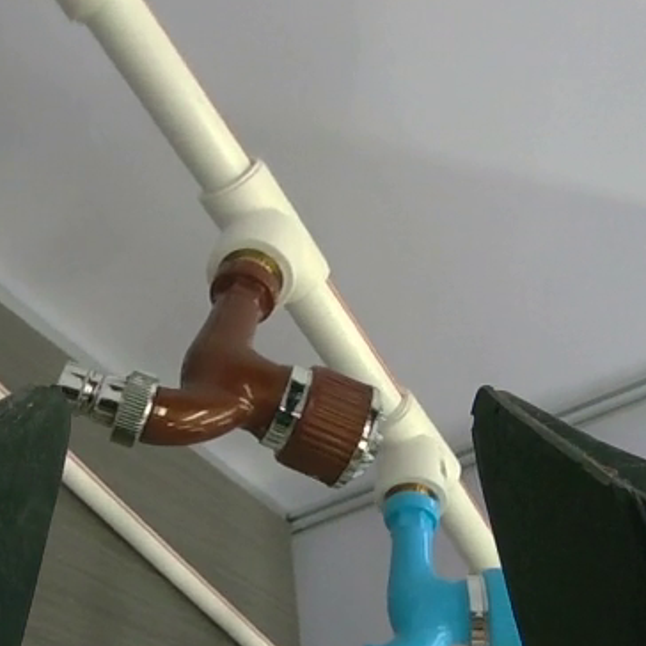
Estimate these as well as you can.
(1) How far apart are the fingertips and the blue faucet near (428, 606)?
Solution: I estimate 7.3 inches.
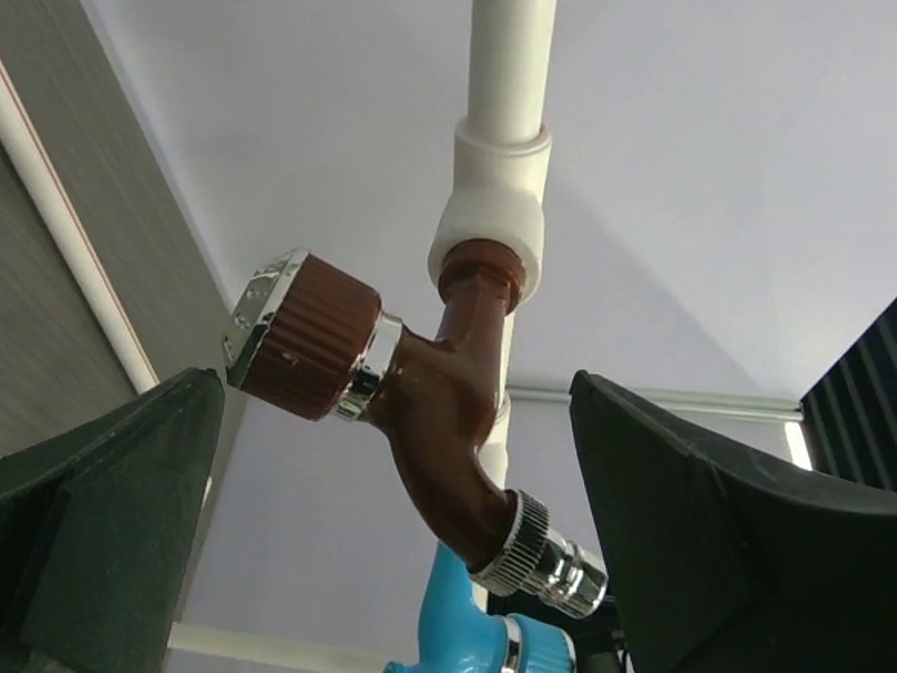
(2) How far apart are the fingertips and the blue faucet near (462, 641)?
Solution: I estimate 6.3 inches.
